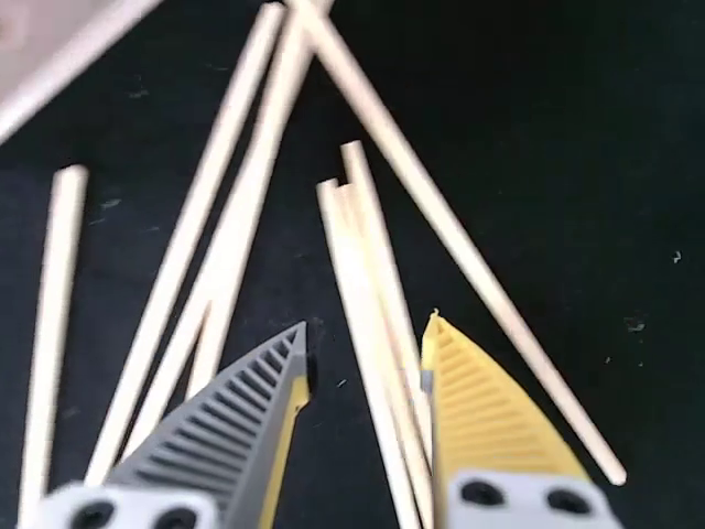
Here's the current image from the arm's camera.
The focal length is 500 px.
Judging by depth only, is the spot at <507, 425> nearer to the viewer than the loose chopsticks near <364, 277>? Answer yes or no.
Yes.
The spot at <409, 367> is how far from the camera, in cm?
Around 16.1 cm.
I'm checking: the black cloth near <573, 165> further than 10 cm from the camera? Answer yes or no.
Yes.
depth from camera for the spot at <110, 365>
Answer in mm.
Around 163 mm.
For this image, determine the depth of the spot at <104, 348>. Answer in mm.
Around 162 mm.
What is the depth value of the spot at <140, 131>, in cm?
Around 14.9 cm.
